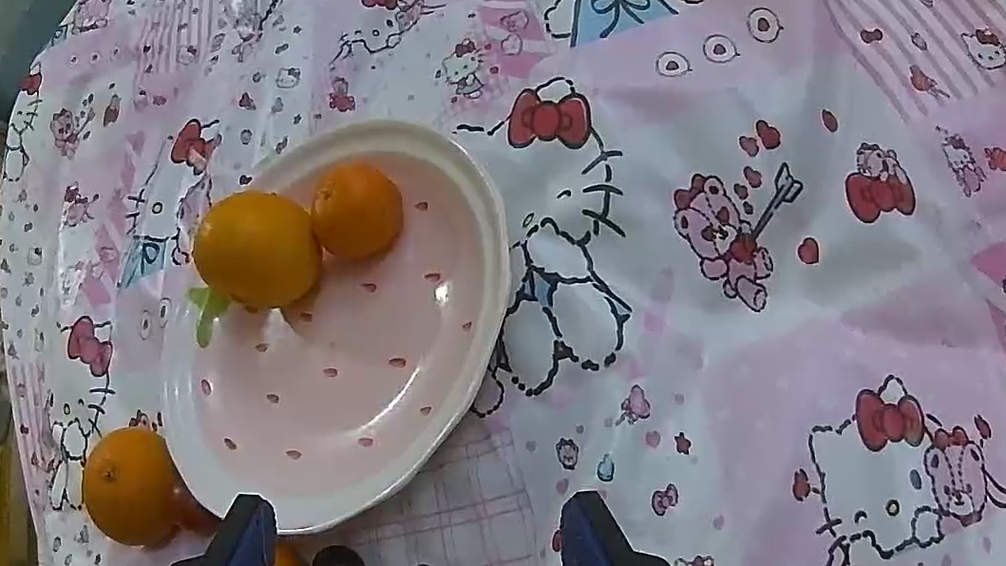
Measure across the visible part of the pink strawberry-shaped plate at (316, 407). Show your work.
Actual span ~ 19.0 cm
Opposite edges: (220, 514), (455, 144)
Span in pixels = sqrt((455 - 220)**2 + (514 - 144)**2) = 438 px
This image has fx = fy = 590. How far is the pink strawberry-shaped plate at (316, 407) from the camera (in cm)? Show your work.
Depth = focal length * actual span / span in pixels = 590 * 19.0 / 438 = 25.6 cm
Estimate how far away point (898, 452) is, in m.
0.130
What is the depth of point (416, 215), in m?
0.265
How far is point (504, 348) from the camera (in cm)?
21.6
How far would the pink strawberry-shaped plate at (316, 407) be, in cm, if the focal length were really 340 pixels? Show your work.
Depth = focal length * actual span / span in pixels = 340 * 19.0 / 438 = 14.7 cm
